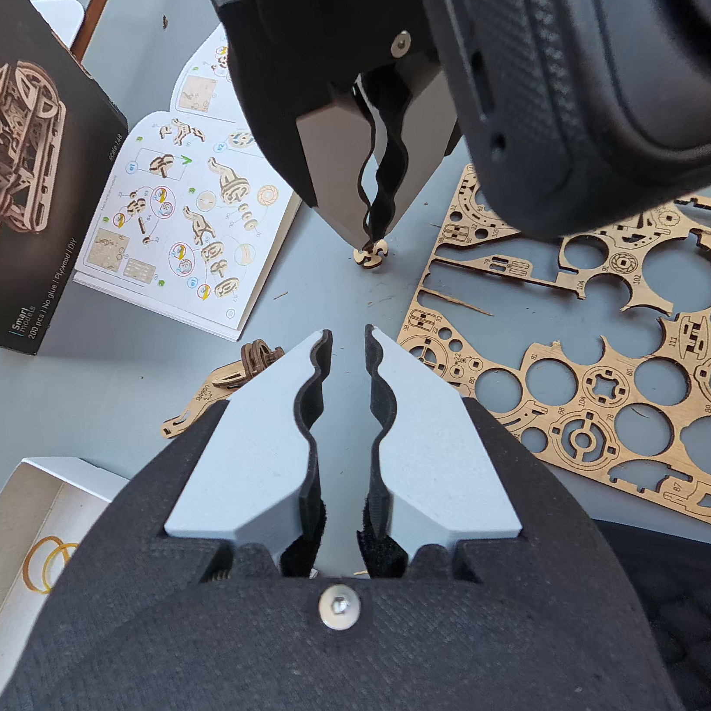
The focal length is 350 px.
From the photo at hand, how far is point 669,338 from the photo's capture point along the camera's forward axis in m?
0.184

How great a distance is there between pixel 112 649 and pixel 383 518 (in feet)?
0.157

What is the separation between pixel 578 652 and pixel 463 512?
0.024 meters

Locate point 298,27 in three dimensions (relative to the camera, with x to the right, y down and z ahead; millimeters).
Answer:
(-13, -78, 85)

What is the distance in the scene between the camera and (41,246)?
0.232 meters

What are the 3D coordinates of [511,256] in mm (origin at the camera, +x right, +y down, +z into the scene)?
(93, -59, 213)

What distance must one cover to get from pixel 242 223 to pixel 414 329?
13.3 centimetres

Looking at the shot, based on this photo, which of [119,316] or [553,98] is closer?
[553,98]

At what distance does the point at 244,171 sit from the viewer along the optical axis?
23.9cm

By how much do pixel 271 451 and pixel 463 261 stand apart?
0.574 ft

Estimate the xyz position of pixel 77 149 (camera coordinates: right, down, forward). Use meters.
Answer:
(-0.193, -0.143, 0.245)

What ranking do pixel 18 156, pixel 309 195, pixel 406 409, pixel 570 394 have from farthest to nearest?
1. pixel 18 156
2. pixel 570 394
3. pixel 309 195
4. pixel 406 409

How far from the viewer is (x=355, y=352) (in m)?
0.211

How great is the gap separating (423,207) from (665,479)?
19.7 cm

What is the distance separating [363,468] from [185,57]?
362 millimetres

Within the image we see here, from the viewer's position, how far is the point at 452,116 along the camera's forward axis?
0.443 ft

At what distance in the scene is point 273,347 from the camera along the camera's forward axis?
219mm

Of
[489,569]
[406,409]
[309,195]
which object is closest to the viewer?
[489,569]

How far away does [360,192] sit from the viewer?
150 millimetres

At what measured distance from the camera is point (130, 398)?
0.223 m

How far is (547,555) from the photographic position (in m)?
0.059

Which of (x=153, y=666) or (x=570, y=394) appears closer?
(x=153, y=666)

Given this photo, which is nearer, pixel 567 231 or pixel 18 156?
pixel 567 231
